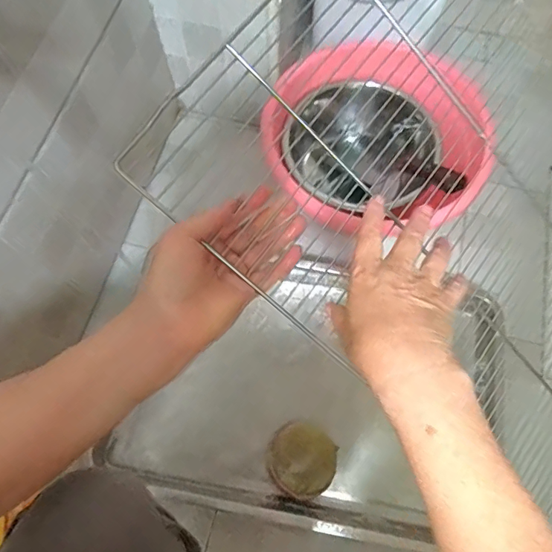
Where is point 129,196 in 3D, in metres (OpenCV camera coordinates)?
(-0.238, -0.128, 0.731)

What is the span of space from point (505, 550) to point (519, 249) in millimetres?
599

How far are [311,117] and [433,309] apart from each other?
0.605m

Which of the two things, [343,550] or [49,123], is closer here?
[49,123]

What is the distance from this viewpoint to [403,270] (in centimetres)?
32.3

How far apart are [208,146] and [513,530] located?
2.913ft

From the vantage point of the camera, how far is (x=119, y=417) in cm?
32.5

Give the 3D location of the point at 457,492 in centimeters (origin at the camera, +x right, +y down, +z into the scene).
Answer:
(9.8, 11.8, 24.5)

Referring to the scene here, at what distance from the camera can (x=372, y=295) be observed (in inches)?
12.07

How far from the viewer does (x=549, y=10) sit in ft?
3.150

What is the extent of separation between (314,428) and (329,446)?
34mm

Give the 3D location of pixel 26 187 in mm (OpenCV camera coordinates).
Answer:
(-297, -105, 536)

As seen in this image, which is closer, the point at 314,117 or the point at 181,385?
the point at 181,385

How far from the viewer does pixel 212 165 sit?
39.39 inches

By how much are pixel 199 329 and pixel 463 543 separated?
0.204 meters

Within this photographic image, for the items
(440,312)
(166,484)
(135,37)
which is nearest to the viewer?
(440,312)

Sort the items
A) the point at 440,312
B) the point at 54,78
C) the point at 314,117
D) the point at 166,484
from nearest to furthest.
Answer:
1. the point at 440,312
2. the point at 54,78
3. the point at 166,484
4. the point at 314,117

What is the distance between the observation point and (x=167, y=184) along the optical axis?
3.095 feet

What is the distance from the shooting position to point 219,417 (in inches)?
27.01

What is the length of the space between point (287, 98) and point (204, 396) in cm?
50.7

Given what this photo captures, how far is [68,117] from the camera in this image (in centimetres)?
57.8

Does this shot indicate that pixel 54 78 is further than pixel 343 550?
No

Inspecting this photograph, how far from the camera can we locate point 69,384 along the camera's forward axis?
302mm
